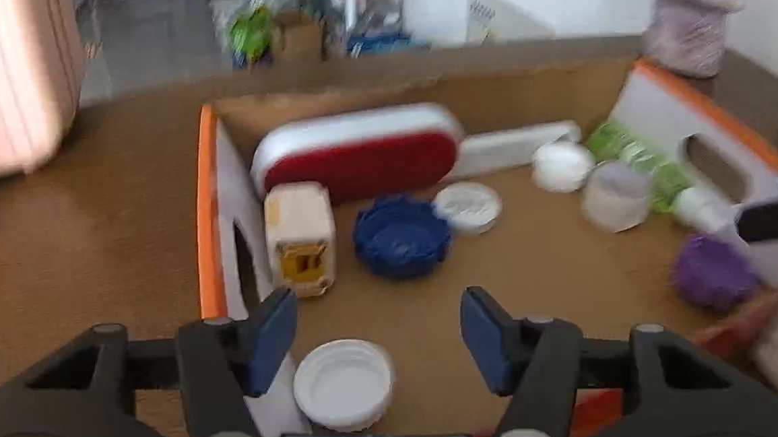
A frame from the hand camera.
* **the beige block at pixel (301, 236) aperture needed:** 34 millimeters.
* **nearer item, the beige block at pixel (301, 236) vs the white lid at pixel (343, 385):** The white lid.
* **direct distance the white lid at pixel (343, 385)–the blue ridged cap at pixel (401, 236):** 95 millimeters.
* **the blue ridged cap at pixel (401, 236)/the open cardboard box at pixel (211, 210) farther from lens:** The blue ridged cap.
